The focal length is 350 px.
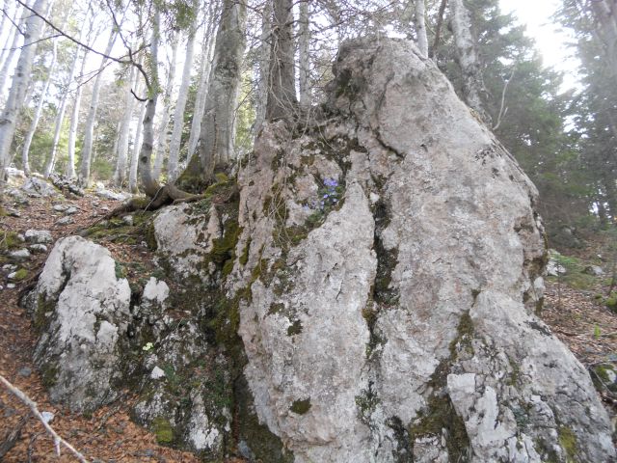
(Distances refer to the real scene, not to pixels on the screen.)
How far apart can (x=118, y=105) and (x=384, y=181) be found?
2349 centimetres

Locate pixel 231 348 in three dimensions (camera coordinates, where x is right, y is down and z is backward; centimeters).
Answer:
(-87, 133, -395)

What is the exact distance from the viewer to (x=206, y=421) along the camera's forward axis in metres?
3.42

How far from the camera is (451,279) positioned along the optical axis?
10.6ft

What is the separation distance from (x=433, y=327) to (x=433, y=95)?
2653 millimetres

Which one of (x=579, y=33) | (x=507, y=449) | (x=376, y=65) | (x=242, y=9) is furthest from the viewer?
(x=579, y=33)

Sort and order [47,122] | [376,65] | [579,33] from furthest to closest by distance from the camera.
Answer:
[47,122] → [579,33] → [376,65]

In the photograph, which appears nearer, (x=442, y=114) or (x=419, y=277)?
(x=419, y=277)

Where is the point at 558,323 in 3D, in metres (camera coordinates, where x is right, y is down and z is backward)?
(3.47, 1.28, -4.82)

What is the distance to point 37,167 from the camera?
20000 millimetres

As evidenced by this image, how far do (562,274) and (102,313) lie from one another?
340 inches

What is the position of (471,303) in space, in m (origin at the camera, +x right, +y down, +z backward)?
(1.46, 0.64, -3.11)

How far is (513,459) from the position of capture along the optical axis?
239 cm

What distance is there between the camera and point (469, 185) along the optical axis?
357 cm

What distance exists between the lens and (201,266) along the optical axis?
181 inches

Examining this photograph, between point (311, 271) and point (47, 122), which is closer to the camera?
point (311, 271)

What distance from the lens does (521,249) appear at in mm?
3348

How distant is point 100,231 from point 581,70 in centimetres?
1995

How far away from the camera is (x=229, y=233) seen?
476 cm

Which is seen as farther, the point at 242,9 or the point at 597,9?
the point at 597,9

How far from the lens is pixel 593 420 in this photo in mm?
2545

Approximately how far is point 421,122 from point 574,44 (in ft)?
54.7

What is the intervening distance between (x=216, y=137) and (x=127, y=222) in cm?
222
